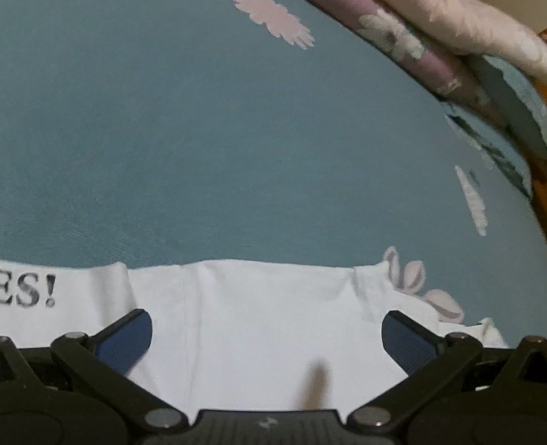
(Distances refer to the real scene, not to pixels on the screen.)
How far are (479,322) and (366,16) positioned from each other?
605mm

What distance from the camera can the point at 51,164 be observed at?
6.05 inches

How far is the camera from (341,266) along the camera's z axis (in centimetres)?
23.5

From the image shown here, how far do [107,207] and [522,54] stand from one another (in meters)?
0.880

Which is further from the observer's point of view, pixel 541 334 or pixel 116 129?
pixel 541 334

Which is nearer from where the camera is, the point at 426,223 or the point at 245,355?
the point at 245,355

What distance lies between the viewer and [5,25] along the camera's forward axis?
0.569 feet

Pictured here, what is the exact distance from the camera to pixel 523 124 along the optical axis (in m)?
0.739

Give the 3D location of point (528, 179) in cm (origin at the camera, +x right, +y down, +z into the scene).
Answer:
(74.7, -13.1, 84.1)

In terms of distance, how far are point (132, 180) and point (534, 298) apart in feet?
2.069

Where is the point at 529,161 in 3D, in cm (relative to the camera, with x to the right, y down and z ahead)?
(77.7, -18.9, 86.4)

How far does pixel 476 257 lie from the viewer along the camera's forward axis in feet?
1.273

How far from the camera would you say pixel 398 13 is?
635 mm

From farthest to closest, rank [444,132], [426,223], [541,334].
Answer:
1. [444,132]
2. [541,334]
3. [426,223]

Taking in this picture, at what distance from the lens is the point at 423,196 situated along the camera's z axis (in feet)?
1.234

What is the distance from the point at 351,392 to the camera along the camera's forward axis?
0.600 ft

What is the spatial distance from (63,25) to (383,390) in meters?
0.343

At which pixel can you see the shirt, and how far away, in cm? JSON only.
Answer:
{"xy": [272, 327], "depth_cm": 17.8}
